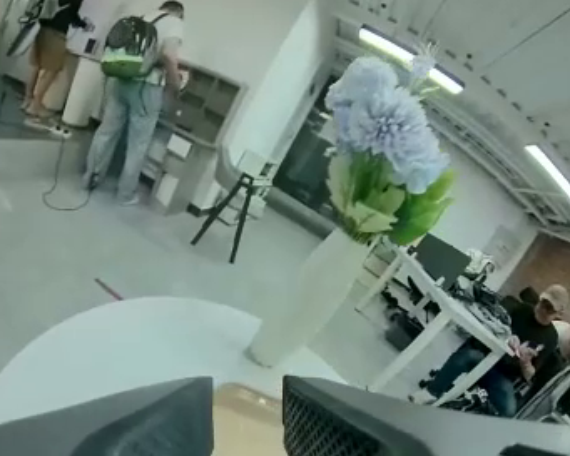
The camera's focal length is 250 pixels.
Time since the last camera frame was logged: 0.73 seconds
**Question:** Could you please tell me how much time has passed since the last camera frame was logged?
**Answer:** It has been 0.73 seconds since the last camera frame was logged.

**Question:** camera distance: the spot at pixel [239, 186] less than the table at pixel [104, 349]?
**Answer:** no

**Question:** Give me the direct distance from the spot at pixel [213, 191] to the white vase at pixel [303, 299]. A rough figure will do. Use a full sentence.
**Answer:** The distance separating the spot at pixel [213, 191] and the white vase at pixel [303, 299] is roughly 253 cm.

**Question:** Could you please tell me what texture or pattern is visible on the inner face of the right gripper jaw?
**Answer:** A dark, grid-like mesh texture

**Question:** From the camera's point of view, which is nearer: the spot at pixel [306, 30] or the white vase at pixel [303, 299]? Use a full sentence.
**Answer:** Depth-wise, of the spot at pixel [306, 30] and the white vase at pixel [303, 299], the nearer is the white vase at pixel [303, 299].

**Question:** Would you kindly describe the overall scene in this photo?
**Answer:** The tilted view shows an indoor workspace with pale floors, white walls and long ceiling lights. A vase of bluish-purple flowers stands on a rounded white surface in front of the gripper. People are standing in the upper left, and a person in a cap is seated near a white table at the right.

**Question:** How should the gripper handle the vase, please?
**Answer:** Grip its body gently and keep it upright

